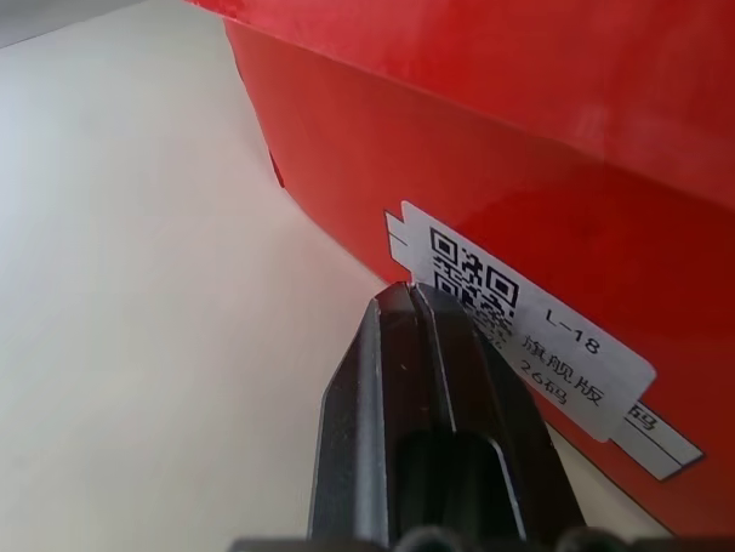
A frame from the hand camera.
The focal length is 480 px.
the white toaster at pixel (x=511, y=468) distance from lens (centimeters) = can't see any white toaster
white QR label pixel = (x=553, y=348)
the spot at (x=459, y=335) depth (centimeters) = 7.6
